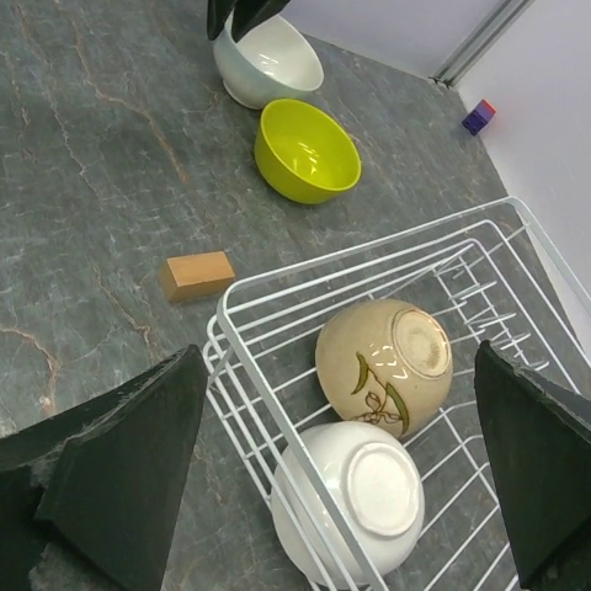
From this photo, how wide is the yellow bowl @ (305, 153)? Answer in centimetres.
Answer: Approximately 10.9 cm.
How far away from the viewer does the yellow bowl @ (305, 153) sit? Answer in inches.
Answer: Approximately 22.4 in.
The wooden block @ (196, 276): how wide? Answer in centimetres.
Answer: Approximately 3.1 cm.
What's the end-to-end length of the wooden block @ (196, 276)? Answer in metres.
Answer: Approximately 0.055 m.
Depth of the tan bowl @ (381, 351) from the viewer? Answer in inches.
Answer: Approximately 15.4 in.
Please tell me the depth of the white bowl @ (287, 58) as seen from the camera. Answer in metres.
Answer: Approximately 0.573 m.
